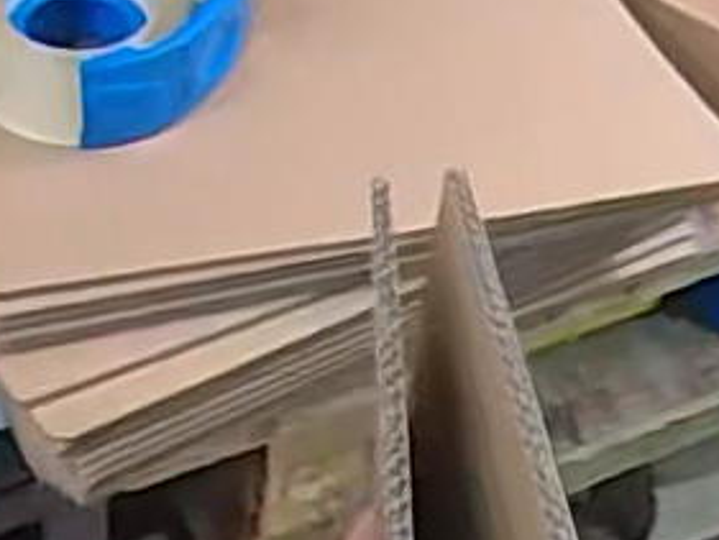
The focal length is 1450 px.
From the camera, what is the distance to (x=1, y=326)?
0.68m

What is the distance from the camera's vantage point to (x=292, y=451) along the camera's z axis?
2.777 feet

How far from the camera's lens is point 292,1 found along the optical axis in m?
0.91

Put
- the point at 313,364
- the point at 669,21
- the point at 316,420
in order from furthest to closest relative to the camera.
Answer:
the point at 669,21, the point at 316,420, the point at 313,364

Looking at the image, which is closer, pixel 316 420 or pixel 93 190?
pixel 93 190

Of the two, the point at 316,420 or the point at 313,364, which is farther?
the point at 316,420

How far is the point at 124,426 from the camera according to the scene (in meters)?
0.69

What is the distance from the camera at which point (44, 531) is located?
0.79 metres

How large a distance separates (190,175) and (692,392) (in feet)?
1.69

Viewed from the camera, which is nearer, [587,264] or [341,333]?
[341,333]

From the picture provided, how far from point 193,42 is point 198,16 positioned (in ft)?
0.07

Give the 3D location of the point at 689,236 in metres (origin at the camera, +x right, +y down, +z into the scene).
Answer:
(0.197, -0.020, 0.892)

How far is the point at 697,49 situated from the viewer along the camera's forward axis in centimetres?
95.3

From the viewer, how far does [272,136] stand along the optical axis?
789 mm

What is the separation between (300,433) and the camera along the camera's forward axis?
82.8 centimetres

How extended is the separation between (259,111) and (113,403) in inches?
7.22

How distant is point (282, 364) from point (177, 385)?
0.175ft

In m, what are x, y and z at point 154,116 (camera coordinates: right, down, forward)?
(-0.108, -0.081, 0.760)

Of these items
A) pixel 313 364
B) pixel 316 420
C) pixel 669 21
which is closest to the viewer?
pixel 313 364

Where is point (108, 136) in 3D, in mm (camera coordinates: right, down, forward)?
(-132, -70, 758)

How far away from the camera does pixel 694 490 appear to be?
1.39m

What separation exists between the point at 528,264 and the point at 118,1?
0.27 m

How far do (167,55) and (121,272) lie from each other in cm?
12.3
